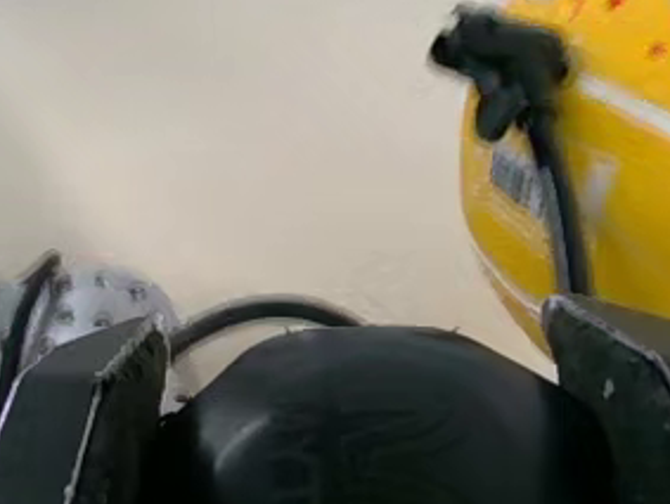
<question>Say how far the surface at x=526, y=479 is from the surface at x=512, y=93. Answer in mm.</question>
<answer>157 mm</answer>
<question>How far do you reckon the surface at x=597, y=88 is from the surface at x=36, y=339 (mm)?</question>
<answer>164 mm</answer>
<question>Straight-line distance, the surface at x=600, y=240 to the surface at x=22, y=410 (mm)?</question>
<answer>191 mm</answer>
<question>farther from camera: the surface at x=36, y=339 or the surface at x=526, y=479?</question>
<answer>The surface at x=36, y=339</answer>
